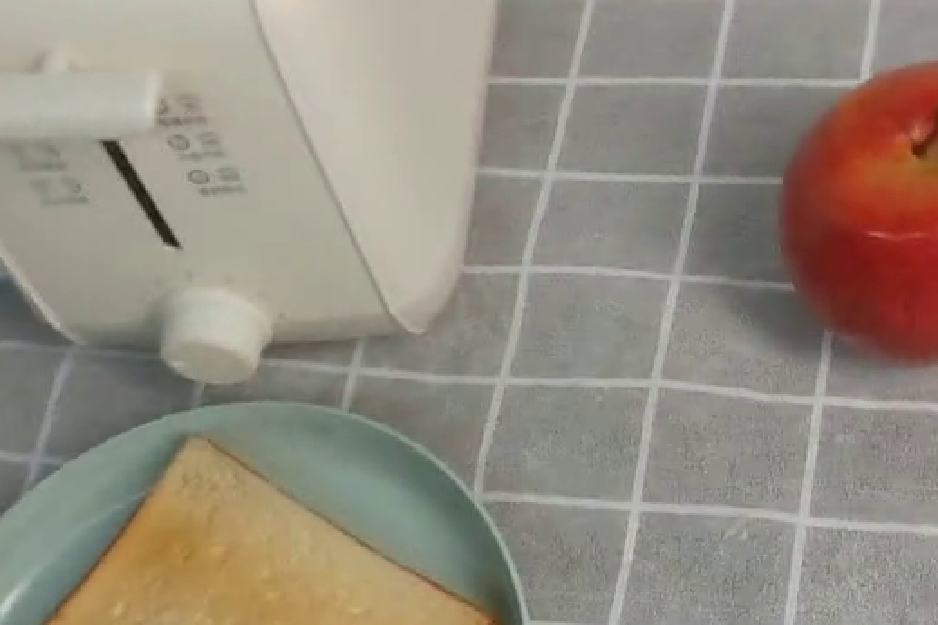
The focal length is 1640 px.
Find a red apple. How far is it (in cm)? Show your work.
Pixel: (935, 172)
Edge pixels: (933, 64), (933, 362)
Span in pixels = 362 - 64 = 298 px
Real span ≈ 7.9 cm
Depth = focal length × real span / span in pixels = 1640 × 7.9 / 298 = 43.5 cm
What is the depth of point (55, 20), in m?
0.386
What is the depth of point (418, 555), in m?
0.477
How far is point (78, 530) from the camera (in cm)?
50.2
